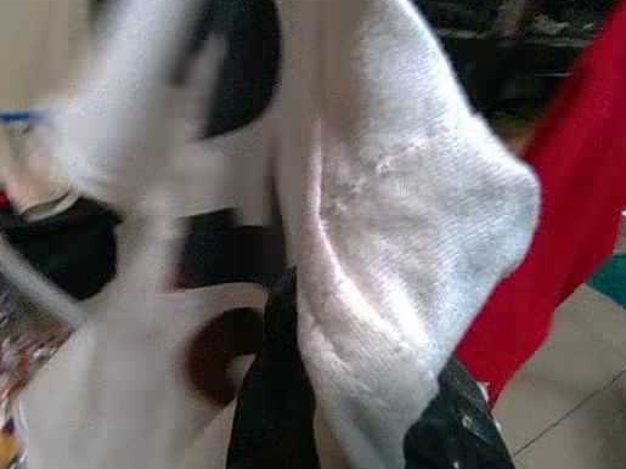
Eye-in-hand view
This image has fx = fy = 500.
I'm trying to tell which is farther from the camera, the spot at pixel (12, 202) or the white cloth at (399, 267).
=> The spot at pixel (12, 202) sits farther back.
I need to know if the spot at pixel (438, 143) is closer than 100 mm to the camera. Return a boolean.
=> true
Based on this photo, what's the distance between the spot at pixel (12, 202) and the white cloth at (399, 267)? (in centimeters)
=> Looks like 97.8 cm.
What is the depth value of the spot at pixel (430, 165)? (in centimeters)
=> 5.8 cm from the camera.
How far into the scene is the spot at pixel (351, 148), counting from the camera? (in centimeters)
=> About 6.3 cm from the camera.
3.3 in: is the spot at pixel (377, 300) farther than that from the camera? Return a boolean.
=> false
